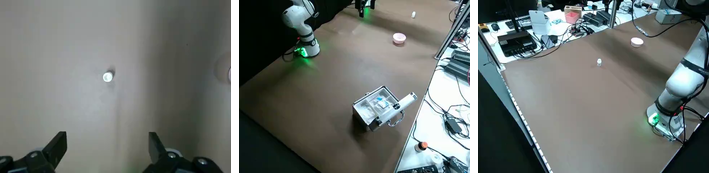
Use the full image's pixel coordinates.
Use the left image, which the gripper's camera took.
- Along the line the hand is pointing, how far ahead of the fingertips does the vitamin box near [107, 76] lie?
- 36.3 cm
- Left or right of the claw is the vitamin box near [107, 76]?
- Left
